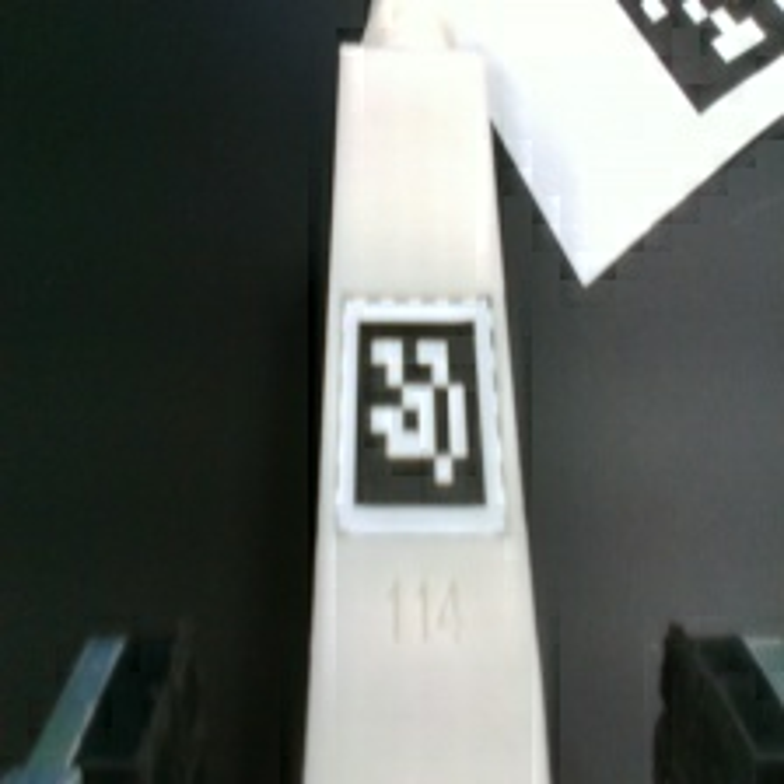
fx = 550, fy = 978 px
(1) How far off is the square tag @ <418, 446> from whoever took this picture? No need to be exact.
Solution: Roughly 0.09 m.
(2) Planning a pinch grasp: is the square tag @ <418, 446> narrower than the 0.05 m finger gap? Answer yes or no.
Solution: Yes.
